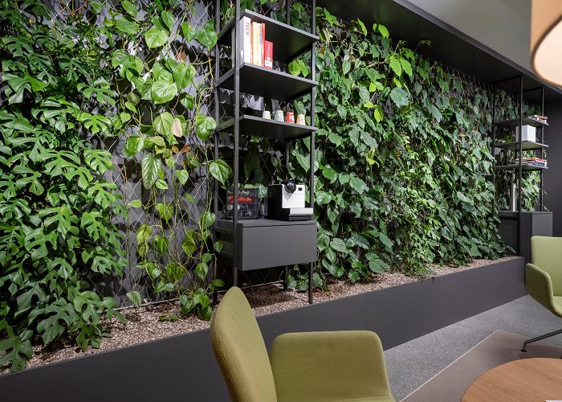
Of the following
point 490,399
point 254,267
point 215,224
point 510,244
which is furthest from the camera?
point 510,244

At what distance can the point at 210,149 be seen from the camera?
241 centimetres

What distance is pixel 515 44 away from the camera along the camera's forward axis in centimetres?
371

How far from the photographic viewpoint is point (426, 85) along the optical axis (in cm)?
373

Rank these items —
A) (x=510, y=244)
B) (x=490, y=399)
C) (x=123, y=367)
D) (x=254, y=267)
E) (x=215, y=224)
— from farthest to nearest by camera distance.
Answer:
(x=510, y=244), (x=215, y=224), (x=254, y=267), (x=123, y=367), (x=490, y=399)

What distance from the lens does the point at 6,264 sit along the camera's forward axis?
146 centimetres

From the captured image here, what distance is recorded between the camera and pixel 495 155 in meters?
4.75

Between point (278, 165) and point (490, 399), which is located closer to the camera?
point (490, 399)

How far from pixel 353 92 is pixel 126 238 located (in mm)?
2253

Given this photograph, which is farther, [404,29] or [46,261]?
[404,29]

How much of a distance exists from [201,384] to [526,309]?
3517 millimetres

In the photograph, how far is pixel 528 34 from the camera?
3.60 metres

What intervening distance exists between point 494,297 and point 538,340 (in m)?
1.10

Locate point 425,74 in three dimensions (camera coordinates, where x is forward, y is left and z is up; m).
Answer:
(3.58, -1.60, 1.40)

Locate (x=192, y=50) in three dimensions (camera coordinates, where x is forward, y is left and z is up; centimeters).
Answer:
(237, 65, 110)

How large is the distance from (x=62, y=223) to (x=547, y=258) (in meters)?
3.44

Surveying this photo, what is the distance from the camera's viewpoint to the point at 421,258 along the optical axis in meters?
3.10

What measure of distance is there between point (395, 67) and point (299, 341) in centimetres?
267

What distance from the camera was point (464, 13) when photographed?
3115 mm

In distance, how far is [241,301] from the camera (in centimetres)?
112

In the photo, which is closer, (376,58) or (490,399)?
(490,399)

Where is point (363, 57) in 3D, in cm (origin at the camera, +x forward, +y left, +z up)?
(326, -83, 144)

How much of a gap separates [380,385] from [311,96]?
1.78 meters
